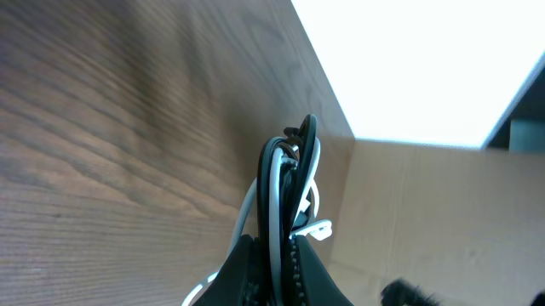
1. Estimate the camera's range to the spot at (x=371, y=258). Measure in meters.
About 0.820 meters
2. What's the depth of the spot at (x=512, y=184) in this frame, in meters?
About 0.726 meters
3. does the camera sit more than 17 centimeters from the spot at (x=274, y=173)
No
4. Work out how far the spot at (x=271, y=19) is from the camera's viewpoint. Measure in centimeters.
About 39.3 centimeters
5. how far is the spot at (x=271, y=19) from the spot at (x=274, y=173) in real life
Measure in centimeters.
About 35.5 centimeters
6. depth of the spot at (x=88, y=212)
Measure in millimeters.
About 207 millimeters
